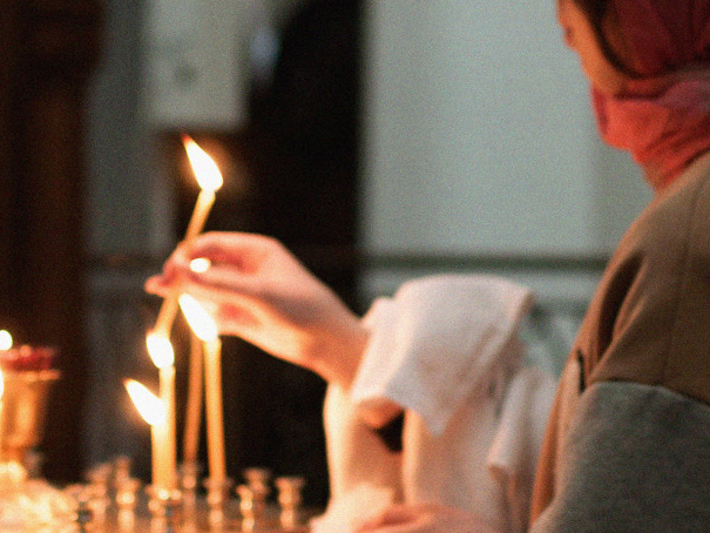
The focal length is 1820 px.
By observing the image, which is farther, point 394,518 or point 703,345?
point 394,518

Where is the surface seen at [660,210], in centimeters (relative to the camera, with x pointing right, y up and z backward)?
(24, 4, -146)

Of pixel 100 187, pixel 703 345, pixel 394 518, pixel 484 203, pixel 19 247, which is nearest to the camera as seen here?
pixel 703 345

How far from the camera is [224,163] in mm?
8511

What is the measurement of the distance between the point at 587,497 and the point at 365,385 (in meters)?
0.62

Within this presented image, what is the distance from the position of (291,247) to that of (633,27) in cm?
589

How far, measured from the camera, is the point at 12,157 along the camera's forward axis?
392 centimetres

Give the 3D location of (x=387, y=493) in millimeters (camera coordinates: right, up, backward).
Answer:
(36, -256, -2061)

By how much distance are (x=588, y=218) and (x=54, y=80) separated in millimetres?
2895

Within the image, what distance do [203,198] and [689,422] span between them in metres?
0.73

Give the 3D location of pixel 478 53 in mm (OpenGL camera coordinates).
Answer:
(438, 767, -6679)

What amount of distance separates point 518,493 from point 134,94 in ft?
20.2

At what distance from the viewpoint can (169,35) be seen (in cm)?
735

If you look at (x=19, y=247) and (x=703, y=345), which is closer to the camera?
(x=703, y=345)

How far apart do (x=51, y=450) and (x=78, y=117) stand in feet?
2.39

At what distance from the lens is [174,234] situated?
8.19 metres

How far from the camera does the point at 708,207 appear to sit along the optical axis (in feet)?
4.70

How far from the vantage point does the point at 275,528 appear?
76.7 inches

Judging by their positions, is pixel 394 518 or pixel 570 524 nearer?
pixel 570 524

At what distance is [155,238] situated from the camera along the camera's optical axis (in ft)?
25.9

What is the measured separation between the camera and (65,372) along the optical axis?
3892mm

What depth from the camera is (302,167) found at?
28.2ft

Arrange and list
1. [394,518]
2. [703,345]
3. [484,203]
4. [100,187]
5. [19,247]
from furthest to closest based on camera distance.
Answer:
1. [100,187]
2. [484,203]
3. [19,247]
4. [394,518]
5. [703,345]
